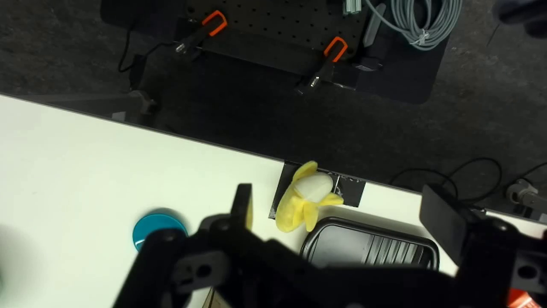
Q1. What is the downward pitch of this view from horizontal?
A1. 79°

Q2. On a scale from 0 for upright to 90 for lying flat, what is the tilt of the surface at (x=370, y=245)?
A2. 88°

